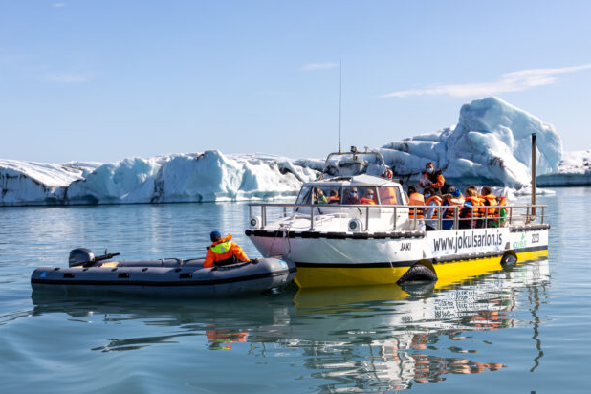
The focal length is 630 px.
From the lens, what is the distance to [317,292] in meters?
10.7

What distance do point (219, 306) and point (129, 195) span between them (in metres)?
47.2

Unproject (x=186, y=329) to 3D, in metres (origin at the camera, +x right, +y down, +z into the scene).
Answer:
(-1.40, 1.70, 8.02)

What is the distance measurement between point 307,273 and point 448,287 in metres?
2.69

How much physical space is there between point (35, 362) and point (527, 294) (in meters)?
7.65

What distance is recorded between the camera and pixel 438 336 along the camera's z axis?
24.8 ft

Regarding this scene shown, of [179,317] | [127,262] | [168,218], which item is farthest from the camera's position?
[168,218]

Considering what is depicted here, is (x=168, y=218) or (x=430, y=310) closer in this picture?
(x=430, y=310)

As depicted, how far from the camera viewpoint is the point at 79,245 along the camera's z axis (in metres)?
20.2

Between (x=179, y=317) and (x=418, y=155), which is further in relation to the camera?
(x=418, y=155)

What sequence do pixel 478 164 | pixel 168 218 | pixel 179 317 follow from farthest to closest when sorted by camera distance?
pixel 478 164 → pixel 168 218 → pixel 179 317

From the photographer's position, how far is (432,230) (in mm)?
11687

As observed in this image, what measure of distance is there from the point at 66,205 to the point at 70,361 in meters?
53.0

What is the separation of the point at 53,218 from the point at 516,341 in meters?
32.6

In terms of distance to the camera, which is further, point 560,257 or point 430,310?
point 560,257

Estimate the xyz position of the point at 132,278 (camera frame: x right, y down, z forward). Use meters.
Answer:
(-2.67, 1.34, 10.23)

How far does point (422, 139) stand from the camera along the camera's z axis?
247 feet

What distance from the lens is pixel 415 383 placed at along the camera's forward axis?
5.68 meters

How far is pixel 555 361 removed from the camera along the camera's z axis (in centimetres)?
634

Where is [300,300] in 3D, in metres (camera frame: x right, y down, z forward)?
(0.08, 1.65, 10.06)

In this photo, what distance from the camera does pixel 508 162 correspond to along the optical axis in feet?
183

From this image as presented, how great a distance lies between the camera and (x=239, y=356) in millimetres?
6659

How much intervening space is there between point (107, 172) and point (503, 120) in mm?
36582
